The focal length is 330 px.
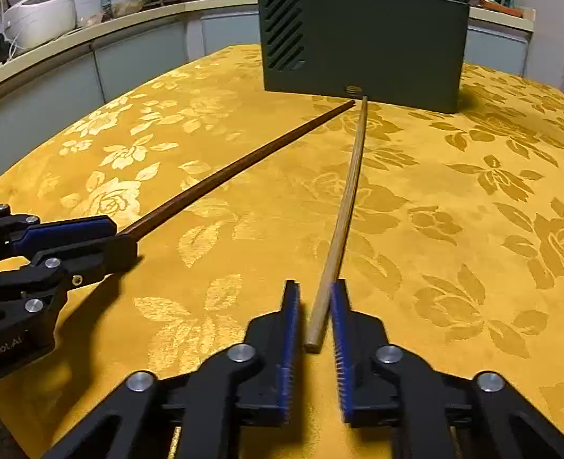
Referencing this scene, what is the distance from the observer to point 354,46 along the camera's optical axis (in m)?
0.268

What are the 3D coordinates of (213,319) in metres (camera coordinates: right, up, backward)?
(-0.028, -0.037, -0.128)

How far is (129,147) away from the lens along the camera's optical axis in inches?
10.17

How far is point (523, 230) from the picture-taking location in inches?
5.80

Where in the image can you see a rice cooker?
(42,16)

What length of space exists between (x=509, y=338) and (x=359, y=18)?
10.95 inches

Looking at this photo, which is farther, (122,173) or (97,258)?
(122,173)

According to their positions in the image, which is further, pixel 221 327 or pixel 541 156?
pixel 541 156

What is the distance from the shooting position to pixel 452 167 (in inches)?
7.86

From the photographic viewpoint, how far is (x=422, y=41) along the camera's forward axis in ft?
0.781

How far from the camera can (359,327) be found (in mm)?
90

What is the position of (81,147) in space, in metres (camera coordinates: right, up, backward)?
(-0.202, 0.078, -0.275)

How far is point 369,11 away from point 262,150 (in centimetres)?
16.7

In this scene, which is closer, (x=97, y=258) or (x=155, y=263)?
(x=97, y=258)

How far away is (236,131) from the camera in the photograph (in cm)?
26.0

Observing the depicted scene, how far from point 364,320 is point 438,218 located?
0.319 feet

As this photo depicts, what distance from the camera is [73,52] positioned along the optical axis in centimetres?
63.6

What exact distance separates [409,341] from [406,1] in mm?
270

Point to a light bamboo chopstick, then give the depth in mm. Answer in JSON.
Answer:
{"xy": [344, 203], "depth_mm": 176}
